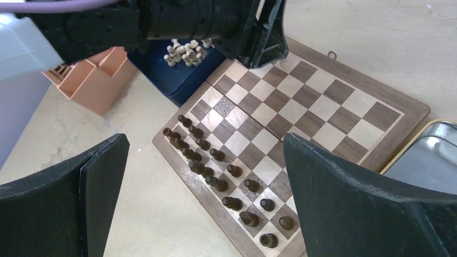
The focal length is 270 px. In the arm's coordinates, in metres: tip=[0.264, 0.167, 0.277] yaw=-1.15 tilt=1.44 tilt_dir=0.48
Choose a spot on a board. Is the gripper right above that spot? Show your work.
Board: at (307, 97)
Where the gripper would land: (296, 214)
Gap right in the picture ≈ 0.045 m
Gap up in the picture ≈ 0.152 m
Picture right, in the arm's axes = (cos(yaw), sin(yaw)) = (cos(-1.15), sin(-1.15)) = (0.408, -0.913)
Picture up, in the arm's axes = (-sin(yaw), cos(yaw)) = (0.913, 0.408)
Move = gap right * picture right + gap up * picture up = 0.045 * (0.408, -0.913) + 0.152 * (0.913, 0.408) = (0.157, 0.021) m
New position = tip + move = (0.264, 0.167) + (0.157, 0.021) = (0.421, 0.188) m
Distance to move = sqrt(0.157^2 + 0.021^2) = 0.158 m
Lined up (within 0.02 m)? 0.158 >= 0.02, so no
